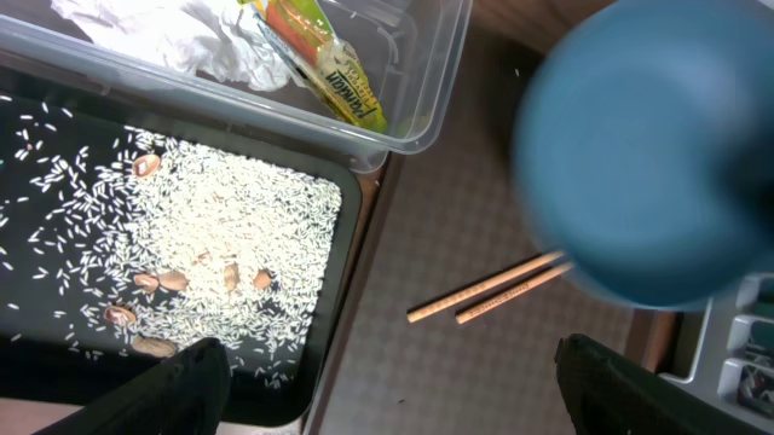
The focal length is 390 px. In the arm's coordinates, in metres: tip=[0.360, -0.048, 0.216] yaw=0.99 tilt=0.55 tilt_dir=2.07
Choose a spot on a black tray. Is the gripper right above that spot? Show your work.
Black tray: pixel (50, 375)
Spot straight below the gripper: (308, 268)
Offset right in the image ≈ -0.169 m
Offset up in the image ≈ -0.068 m
Image right, in the arm's axes = (cos(yaw), sin(yaw)) = (cos(0.99), sin(0.99)) = (0.549, 0.836)
Image up, in the arm's axes = (-sin(yaw), cos(yaw)) = (-0.836, 0.549)
Move = offset right × image right + offset up × image up = -0.169 × (0.549, 0.836) + (-0.068) × (-0.836, 0.549) = (-0.036, -0.179) m
Target = tip + move = (0.360, -0.048) + (-0.036, -0.179) = (0.324, -0.227) m
Length of the move = √((-0.036)² + (-0.179)²) = 0.183 m
Lined up (within 0.02 m)? 0.183 ≥ 0.02, so no
